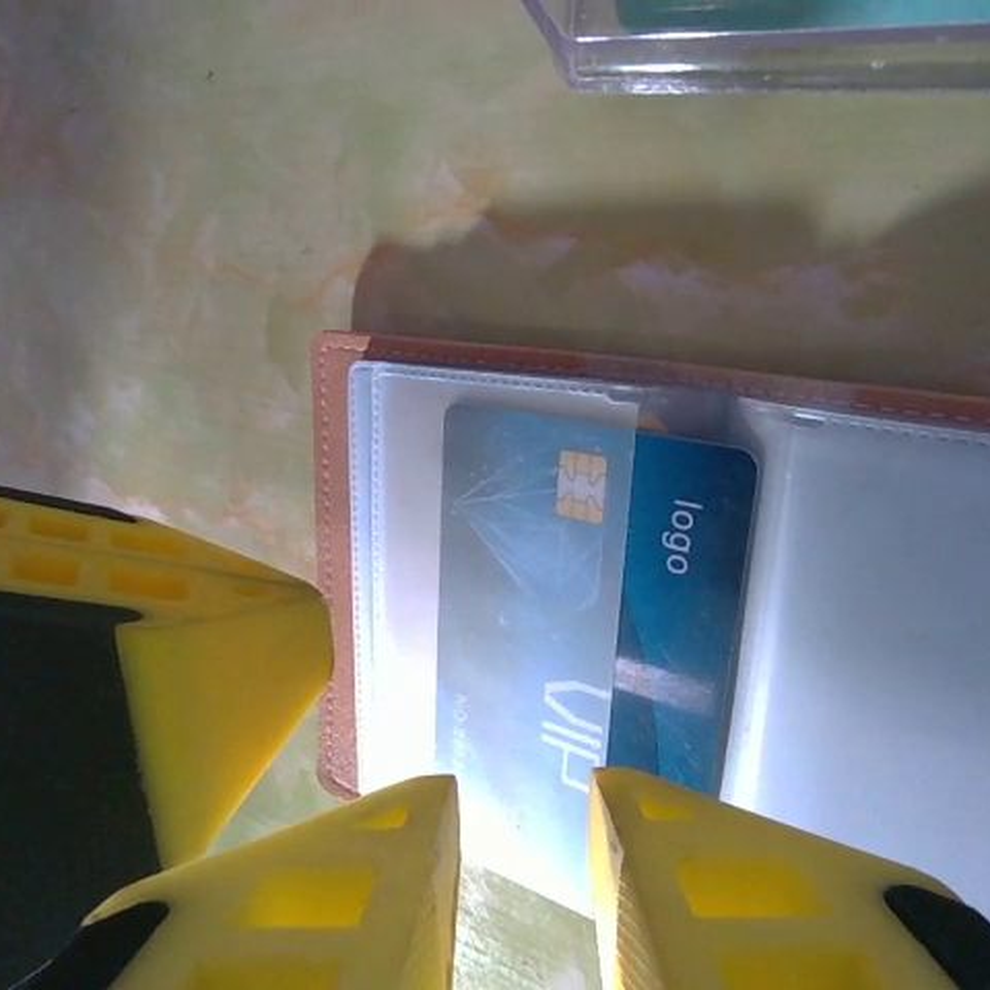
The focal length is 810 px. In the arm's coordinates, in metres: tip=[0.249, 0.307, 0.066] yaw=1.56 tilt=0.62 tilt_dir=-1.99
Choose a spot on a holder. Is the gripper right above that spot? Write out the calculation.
Holder: at (832, 52)
Spot straight below the gripper: (661, 685)
Error right in the image ≈ 0.019 m
Error up in the image ≈ 0.089 m
Image right, in the arm's axes = (cos(yaw), sin(yaw)) = (cos(1.56), sin(1.56)) = (0.011, 1.000)
Image up, in the arm's axes = (-sin(yaw), cos(yaw)) = (-1.000, 0.011)
Move = error right × image right + error up × image up = 0.019 × (0.011, 1.000) + 0.089 × (-1.000, 0.011) = (-0.089, 0.020) m
Goal = tip + move = (0.249, 0.307) + (-0.089, 0.020) = (0.160, 0.327) m
Length of the move = √((-0.089)² + 0.020²) = 0.091 m
Lined up (within 0.02 m)? 0.091 ≥ 0.02, so no
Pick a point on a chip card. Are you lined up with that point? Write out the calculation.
Chip card: at (535, 617)
Spot straight below the gripper: (661, 685)
Error right in the image ≈ -0.023 m
Error up in the image ≈ 0.007 m
Image right, in the arm's axes = (cos(yaw), sin(yaw)) = (cos(1.56), sin(1.56)) = (0.011, 1.000)
Image up, in the arm's axes = (-sin(yaw), cos(yaw)) = (-1.000, 0.011)
Move = error right × image right + error up × image up = -0.023 × (0.011, 1.000) + 0.007 × (-1.000, 0.011) = (-0.007, -0.023) m
Goal = tip + move = (0.249, 0.307) + (-0.007, -0.023) = (0.242, 0.284) m
Length of the move = √((-0.007)² + (-0.023)²) = 0.024 m
Lined up (within 0.02 m)? 0.024 ≥ 0.02, so no
